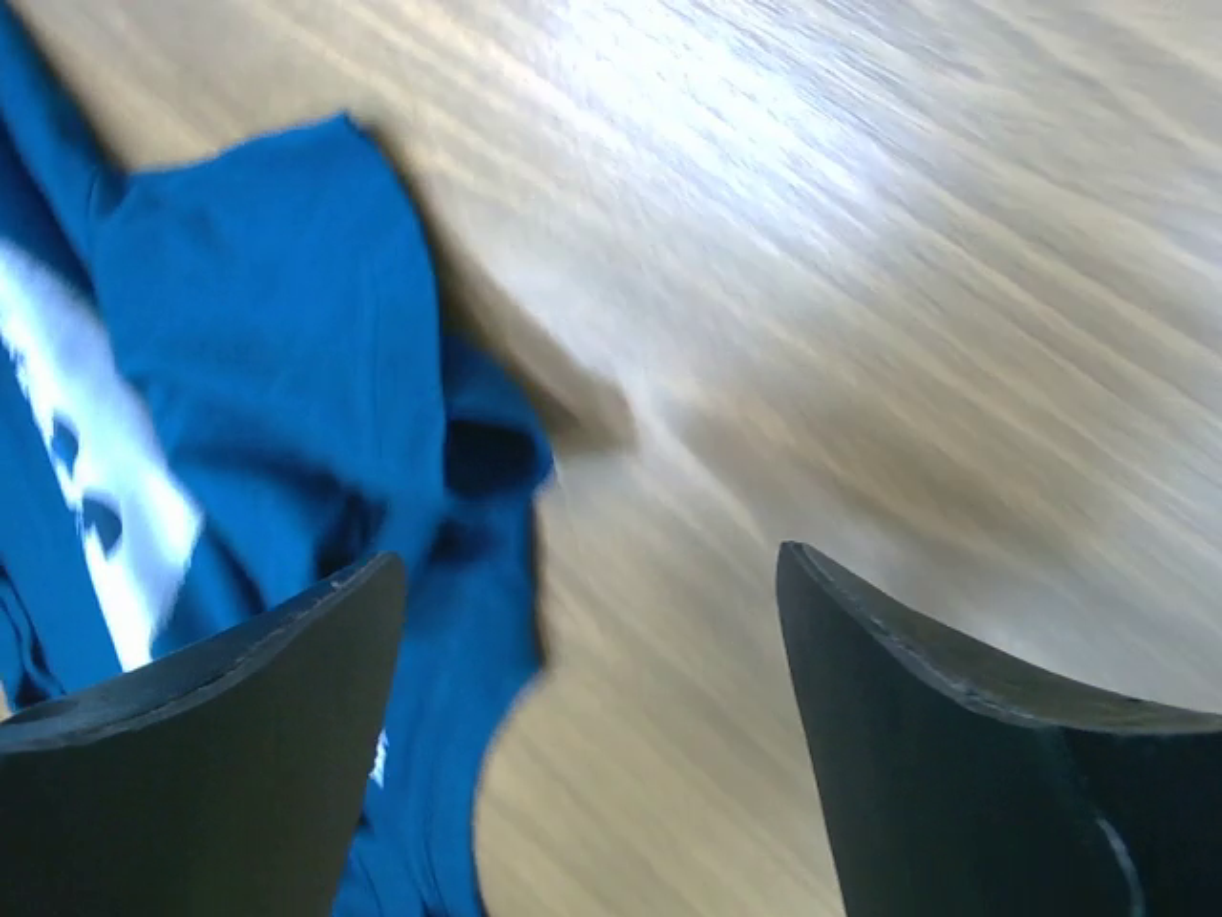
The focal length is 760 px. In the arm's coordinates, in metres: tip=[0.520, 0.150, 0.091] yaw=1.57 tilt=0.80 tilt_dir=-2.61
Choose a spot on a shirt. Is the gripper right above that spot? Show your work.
Shirt: at (251, 344)
Going straight down, the gripper lands at: (697, 495)
Error right in the image ≈ -0.148 m
Error up in the image ≈ 0.039 m
Image right, in the arm's axes = (cos(yaw), sin(yaw)) = (cos(1.57), sin(1.57)) = (0.001, 1.000)
Image up, in the arm's axes = (-sin(yaw), cos(yaw)) = (-1.000, 0.001)
Move = error right × image right + error up × image up = -0.148 × (0.001, 1.000) + 0.039 × (-1.000, 0.001) = (-0.039, -0.148) m
Goal = tip + move = (0.520, 0.150) + (-0.039, -0.148) = (0.481, 0.002) m
Length of the move = √((-0.039)² + (-0.148)²) = 0.153 m
Lined up (within 0.02 m)? 0.153 ≥ 0.02, so no
